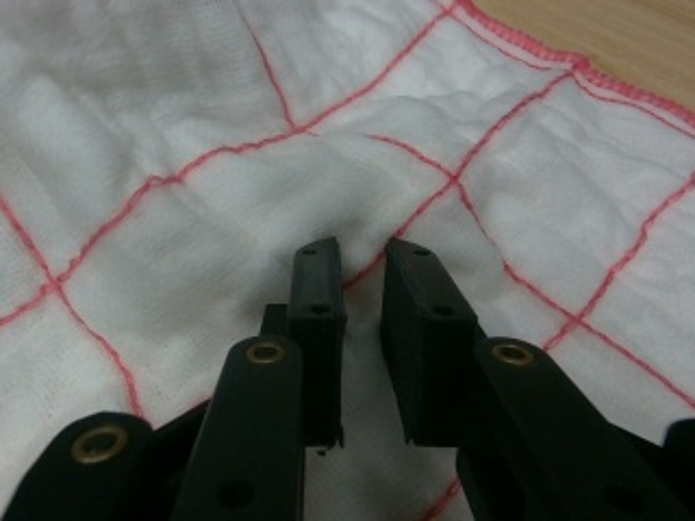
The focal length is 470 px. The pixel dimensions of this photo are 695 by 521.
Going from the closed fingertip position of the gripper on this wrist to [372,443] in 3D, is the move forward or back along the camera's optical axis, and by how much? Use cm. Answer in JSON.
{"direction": "back", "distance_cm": 2.9}

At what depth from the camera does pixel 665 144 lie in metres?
0.148

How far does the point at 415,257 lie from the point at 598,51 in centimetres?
12.8

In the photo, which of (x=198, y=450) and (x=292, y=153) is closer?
(x=198, y=450)

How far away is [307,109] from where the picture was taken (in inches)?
5.29

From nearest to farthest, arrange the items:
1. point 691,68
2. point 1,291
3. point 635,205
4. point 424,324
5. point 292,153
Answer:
1. point 424,324
2. point 1,291
3. point 292,153
4. point 635,205
5. point 691,68

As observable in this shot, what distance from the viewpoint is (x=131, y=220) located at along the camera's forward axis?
97 mm

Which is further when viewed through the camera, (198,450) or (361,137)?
(361,137)

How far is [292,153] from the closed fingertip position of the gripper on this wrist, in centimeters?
3.5

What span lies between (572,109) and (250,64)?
10.1cm

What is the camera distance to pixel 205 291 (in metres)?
0.092

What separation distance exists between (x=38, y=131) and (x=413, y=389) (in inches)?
3.73

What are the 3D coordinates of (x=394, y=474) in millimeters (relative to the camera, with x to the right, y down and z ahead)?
(8, 37, 81)

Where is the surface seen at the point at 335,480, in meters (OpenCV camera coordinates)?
(-0.002, 0.038, 0.080)

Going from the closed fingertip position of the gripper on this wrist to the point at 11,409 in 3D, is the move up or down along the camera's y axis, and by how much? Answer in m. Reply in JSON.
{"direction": "down", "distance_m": 0.021}

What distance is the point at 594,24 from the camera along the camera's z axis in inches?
6.88

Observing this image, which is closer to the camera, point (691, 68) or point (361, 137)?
point (361, 137)

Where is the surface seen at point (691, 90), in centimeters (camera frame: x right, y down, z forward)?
(11.2, -5.5, 16.1)

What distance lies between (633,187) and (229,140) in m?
0.114

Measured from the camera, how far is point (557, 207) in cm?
11.4

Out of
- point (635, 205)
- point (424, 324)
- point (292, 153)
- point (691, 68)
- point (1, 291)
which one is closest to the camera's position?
point (424, 324)

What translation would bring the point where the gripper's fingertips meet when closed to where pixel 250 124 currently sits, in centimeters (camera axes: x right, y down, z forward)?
(-2.7, -4.3, 1.2)

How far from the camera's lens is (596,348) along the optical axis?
97 millimetres

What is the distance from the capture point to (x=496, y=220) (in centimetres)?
11.0

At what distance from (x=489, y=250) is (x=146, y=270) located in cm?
7.2

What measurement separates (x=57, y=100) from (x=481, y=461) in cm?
11.0

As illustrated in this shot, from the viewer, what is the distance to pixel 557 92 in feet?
0.515
